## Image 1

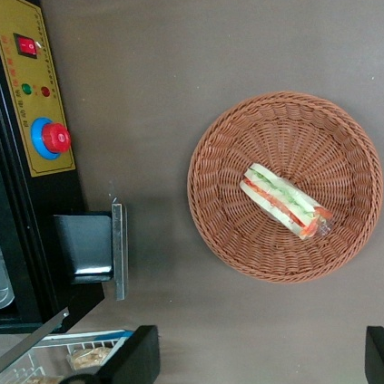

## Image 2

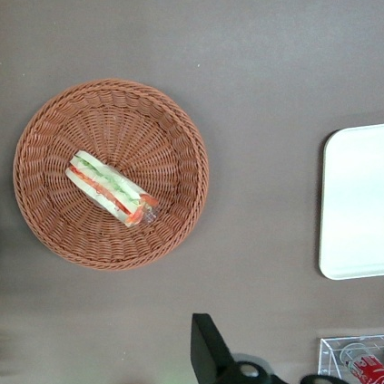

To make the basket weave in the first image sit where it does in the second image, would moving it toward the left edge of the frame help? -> yes
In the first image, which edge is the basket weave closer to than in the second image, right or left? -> right
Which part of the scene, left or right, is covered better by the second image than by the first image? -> right
